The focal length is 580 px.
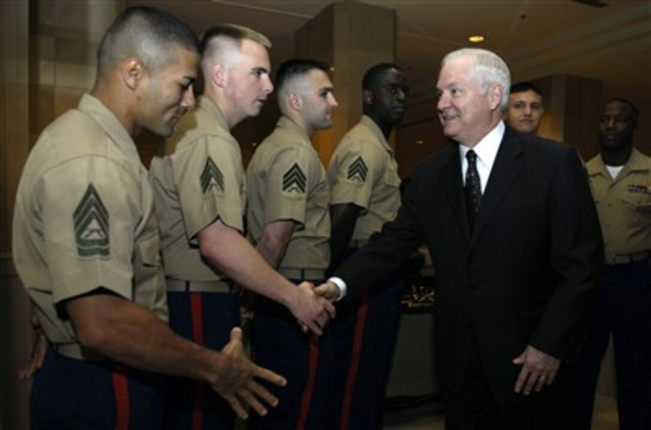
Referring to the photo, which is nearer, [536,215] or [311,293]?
[536,215]

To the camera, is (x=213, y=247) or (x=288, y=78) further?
(x=288, y=78)

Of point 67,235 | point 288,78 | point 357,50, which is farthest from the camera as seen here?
point 357,50

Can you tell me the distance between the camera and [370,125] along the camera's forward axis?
2994 millimetres

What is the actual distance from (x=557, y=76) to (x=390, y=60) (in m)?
3.03

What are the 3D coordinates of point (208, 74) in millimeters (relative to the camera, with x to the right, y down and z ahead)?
(-418, -502, 2090)

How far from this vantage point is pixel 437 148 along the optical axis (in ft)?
34.3

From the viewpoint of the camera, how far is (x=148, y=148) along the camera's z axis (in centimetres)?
1023

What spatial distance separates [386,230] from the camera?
2158mm

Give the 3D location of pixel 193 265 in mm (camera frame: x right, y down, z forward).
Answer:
(-414, 157, 1836)

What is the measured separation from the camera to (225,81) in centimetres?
207

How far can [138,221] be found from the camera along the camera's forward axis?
1261 mm

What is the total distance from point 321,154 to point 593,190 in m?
2.72

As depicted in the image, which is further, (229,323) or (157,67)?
(229,323)

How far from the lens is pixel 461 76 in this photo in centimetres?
186

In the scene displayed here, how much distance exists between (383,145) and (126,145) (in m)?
1.79

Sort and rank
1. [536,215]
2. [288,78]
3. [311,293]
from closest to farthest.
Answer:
[536,215]
[311,293]
[288,78]

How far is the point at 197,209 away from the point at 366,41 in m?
3.93

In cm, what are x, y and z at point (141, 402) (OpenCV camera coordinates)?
(-42, 43, 133)

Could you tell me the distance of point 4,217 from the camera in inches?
116

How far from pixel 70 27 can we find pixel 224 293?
2034mm

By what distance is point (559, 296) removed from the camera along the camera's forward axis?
64.1 inches

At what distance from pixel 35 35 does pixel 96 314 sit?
2580mm
